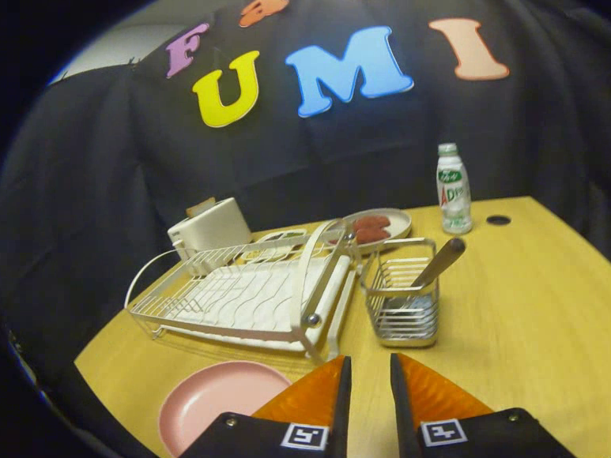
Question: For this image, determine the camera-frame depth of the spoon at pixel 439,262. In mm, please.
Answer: About 159 mm.

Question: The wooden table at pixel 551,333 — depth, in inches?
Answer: 5.7 in from the camera.

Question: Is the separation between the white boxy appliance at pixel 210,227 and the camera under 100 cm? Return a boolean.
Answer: true

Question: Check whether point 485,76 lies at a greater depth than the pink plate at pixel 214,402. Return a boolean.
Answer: true

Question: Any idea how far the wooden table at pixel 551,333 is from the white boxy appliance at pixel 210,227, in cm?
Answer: roughly 69.2 cm

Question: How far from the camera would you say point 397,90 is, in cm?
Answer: The depth is 55.1 cm.

